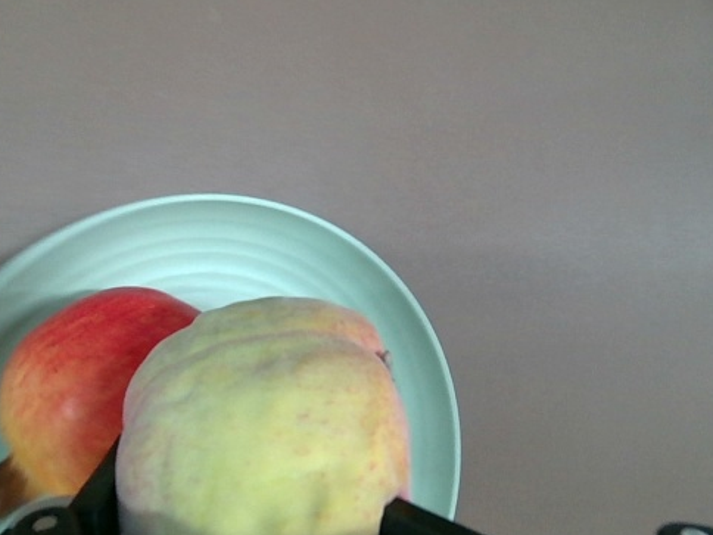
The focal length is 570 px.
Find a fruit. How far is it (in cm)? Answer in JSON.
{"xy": [264, 460], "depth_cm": 11.1}
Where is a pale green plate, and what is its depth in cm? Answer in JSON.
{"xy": [214, 249], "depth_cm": 24.5}
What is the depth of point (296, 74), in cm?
27.7
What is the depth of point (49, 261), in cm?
20.9
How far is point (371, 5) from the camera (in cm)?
29.7
